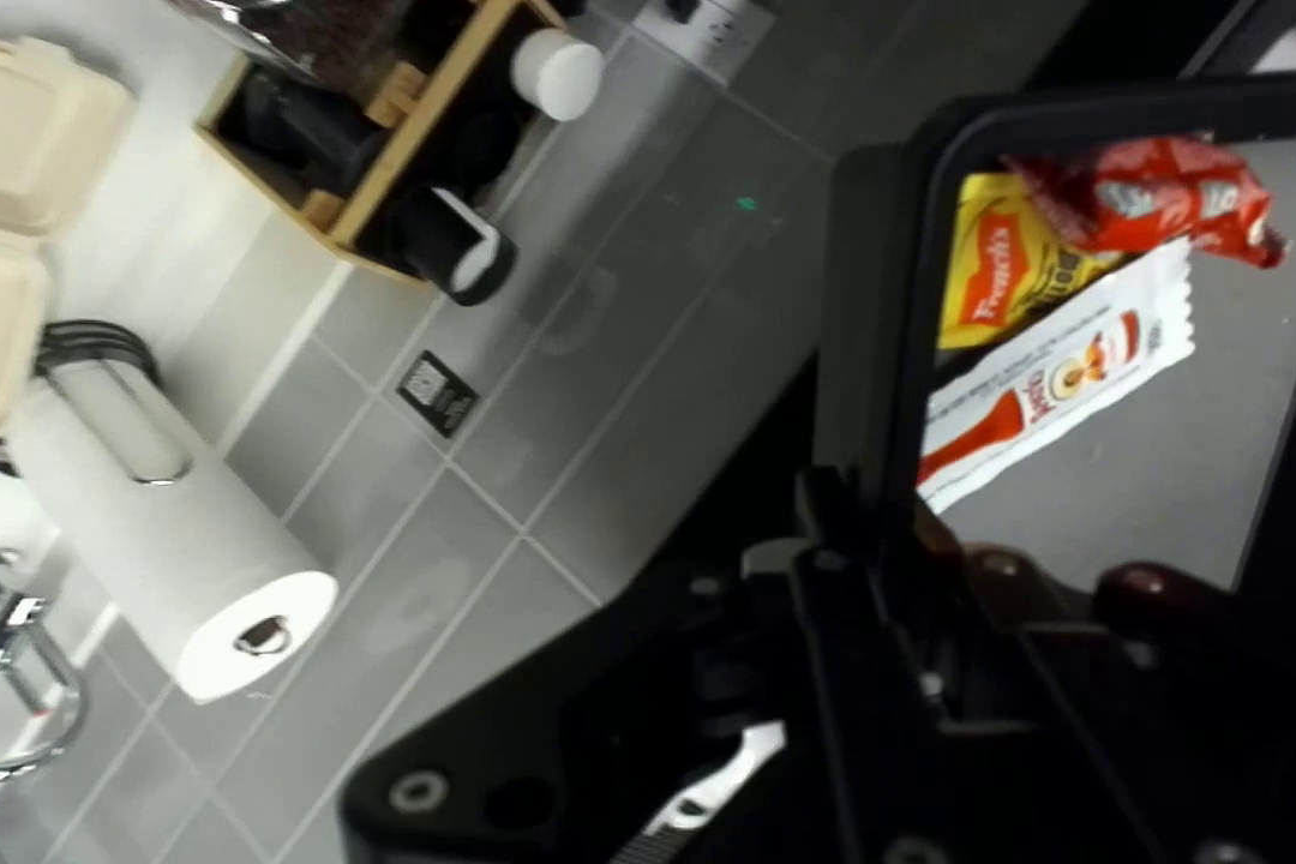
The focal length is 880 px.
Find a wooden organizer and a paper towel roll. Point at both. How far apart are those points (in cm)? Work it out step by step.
Wooden organizer: at (339, 228), depth ≈ 67.7 cm
Paper towel roll: at (177, 529), depth ≈ 66.7 cm
Gap across the image ≈ 25.9 cm
Depth gap = 67.7 - 66.7 = 1.0 cm
Distance = sqrt(gap across the image^2 + depth gap^2) = sqrt(25.9^2 + 1.0^2) = 25.9 cm
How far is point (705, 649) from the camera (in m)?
0.115
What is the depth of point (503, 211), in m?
0.784
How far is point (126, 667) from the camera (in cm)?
86.8
